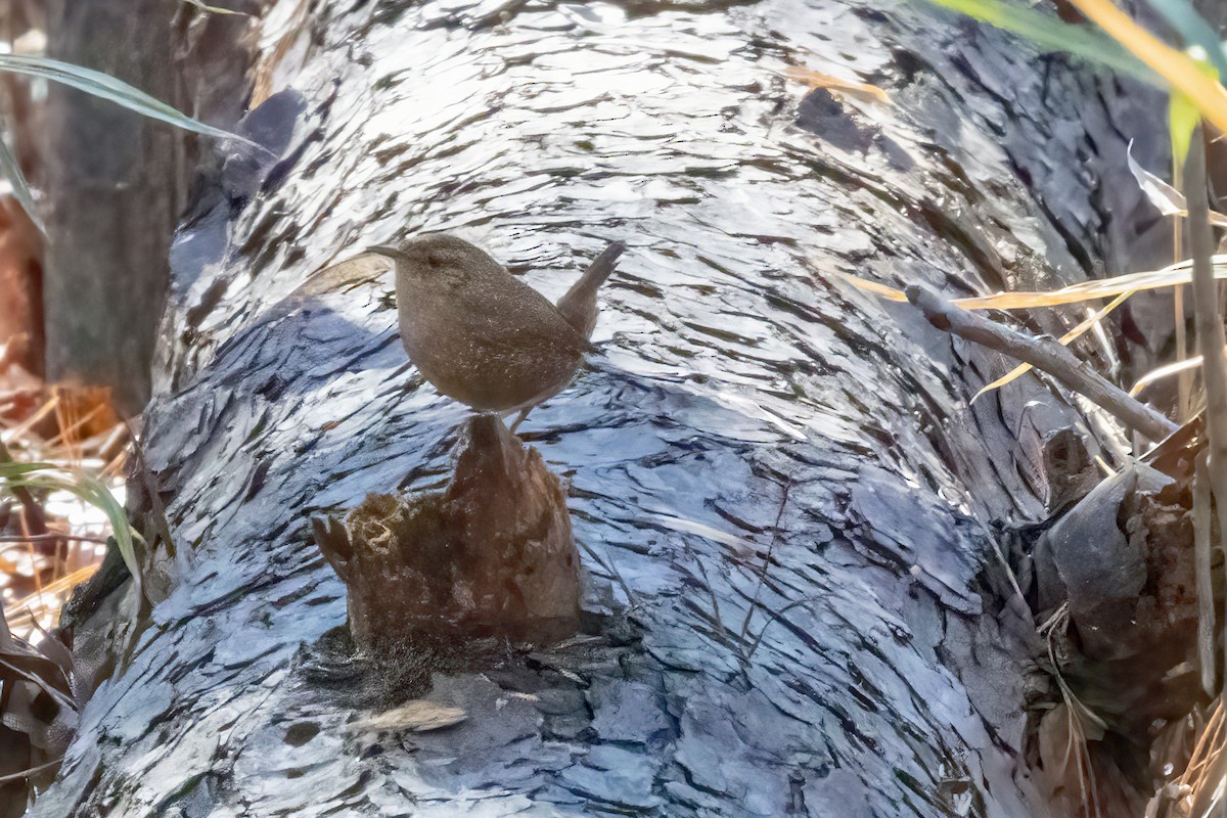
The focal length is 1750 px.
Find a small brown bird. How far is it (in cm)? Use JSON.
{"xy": [491, 324], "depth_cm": 58.7}
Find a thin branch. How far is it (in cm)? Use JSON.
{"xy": [1042, 361], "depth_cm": 56.5}
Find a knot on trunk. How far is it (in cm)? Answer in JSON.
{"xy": [461, 551], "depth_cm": 54.8}
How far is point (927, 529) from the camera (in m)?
0.64
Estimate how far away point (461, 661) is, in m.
0.54
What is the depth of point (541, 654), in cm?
54.7
